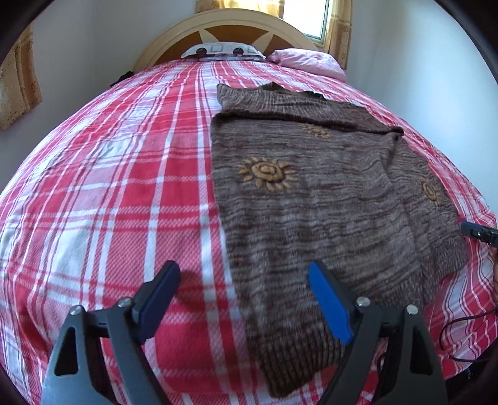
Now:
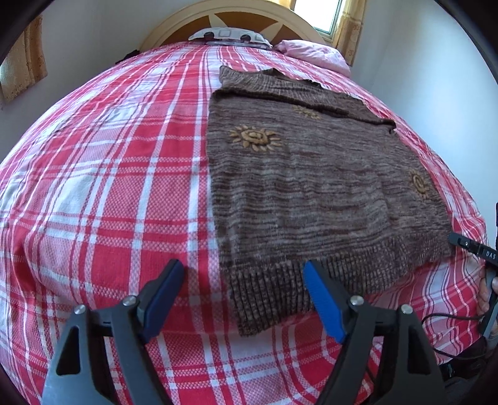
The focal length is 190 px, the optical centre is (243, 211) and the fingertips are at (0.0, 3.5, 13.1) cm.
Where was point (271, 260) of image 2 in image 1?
[302, 326]
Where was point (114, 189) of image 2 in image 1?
[114, 249]
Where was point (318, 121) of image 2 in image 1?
[329, 140]
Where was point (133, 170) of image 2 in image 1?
[132, 224]
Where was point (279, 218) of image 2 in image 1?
[306, 276]
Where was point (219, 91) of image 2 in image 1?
[220, 115]
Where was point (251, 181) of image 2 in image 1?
[271, 234]
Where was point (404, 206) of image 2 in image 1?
[419, 224]
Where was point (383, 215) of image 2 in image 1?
[410, 245]
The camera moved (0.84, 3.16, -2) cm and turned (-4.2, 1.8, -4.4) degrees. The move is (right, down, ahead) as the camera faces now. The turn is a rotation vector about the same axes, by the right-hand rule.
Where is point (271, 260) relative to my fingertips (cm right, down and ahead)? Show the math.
In image 1: (302, 326)
Lens distortion: too large to triangulate
Depth by eye ~ 12.0 cm
Right of the camera = (x - centre x) * depth / focal length = (271 - 243) * 12.0 / 190 = 1.8 cm
Down from the camera = (y - centre y) * depth / focal length = (260 - 211) * 12.0 / 190 = 3.1 cm
From the fingertips = (right, down, depth) - fingertips = (1.8, 3.1, 12.0) - (0.0, 3.5, 13.1) = (1.8, -0.4, -1.1) cm
Would closing now pinch that exact spot? yes
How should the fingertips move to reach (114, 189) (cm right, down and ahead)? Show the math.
In image 1: (114, 249)
Lens distortion: too large to triangulate
Depth by eye ~ 13.6 cm
Right of the camera ~ -11.1 cm
Down from the camera ~ -1.9 cm
From the fingertips = (right, down, depth) - fingertips = (-11.1, -1.9, 13.6) - (0.0, 3.5, 13.1) = (-11.1, -5.4, 0.5) cm
Would closing now pinch that exact spot? no
